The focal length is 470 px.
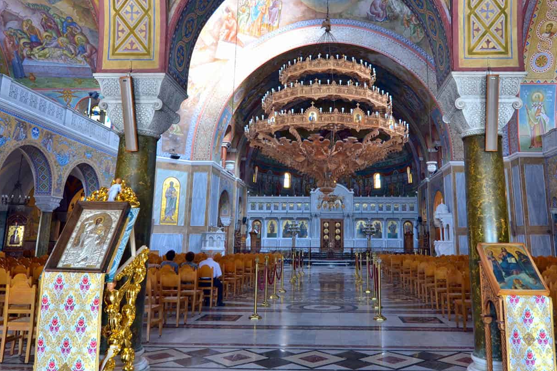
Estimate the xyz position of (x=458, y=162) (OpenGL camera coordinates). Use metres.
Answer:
(7.04, 0.91, -17.62)

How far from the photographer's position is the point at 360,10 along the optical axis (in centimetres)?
1770

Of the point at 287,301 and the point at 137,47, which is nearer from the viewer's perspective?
the point at 137,47

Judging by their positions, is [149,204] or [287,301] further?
[287,301]

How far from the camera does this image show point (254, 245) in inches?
1217

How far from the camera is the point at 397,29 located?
17.7 metres

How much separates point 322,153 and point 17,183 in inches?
539

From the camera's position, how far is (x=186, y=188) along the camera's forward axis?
1949cm

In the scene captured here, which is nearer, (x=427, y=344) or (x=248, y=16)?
(x=427, y=344)

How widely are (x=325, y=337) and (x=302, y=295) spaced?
17.7 ft

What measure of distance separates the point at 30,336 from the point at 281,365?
2.78m

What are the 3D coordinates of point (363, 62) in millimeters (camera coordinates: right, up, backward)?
(2891, 4148, -15241)

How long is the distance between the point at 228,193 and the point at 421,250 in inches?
442

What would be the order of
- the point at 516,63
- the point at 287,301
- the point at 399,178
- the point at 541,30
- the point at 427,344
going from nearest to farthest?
1. the point at 516,63
2. the point at 427,344
3. the point at 287,301
4. the point at 541,30
5. the point at 399,178

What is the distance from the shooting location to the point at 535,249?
1529cm

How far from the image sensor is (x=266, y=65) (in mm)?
20580

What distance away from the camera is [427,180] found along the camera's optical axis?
2312 centimetres

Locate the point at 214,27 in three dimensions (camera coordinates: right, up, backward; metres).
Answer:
(-2.40, 6.01, -17.45)

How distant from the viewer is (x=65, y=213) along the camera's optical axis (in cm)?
2448

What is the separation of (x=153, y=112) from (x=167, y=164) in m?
13.8

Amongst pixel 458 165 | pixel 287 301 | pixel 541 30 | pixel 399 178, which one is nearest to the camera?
pixel 287 301

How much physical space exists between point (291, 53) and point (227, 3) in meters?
4.80

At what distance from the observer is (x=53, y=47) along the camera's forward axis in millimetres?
16198
